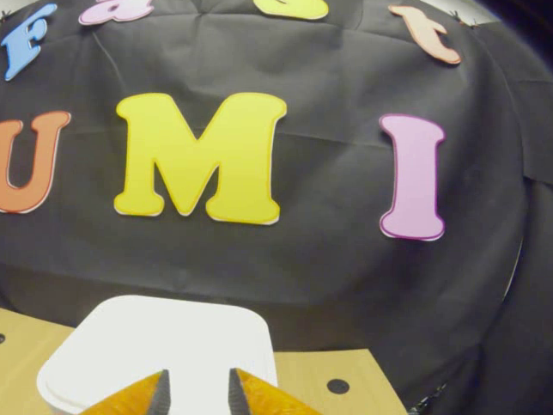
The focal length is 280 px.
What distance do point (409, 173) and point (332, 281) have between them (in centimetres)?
30.7

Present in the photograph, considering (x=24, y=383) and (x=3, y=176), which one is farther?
(x=3, y=176)

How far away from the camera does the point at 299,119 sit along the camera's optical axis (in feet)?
1.768

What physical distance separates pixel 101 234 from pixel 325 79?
62.4 cm

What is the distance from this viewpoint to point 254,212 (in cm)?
53.4

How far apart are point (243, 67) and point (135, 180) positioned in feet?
1.186

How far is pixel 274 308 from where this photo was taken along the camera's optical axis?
547mm

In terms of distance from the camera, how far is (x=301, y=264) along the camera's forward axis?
0.546 metres

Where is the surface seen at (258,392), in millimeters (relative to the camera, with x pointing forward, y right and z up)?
(101, -2, -96)

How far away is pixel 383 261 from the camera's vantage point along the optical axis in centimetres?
56.1

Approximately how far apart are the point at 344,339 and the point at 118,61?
0.939 meters

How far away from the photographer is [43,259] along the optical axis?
0.461 m

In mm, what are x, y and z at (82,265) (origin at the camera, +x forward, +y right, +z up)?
(481, -423, -133)

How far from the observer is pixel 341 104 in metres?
0.549

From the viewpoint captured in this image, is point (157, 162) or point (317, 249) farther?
point (317, 249)

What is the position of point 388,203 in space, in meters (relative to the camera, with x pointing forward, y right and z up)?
(0.546, 0.238, 0.019)

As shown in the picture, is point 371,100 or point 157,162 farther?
point 371,100

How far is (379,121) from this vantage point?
551 millimetres

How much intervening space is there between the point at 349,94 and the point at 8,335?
3.417 feet

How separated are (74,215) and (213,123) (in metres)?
0.374

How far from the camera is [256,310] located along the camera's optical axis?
0.542 meters
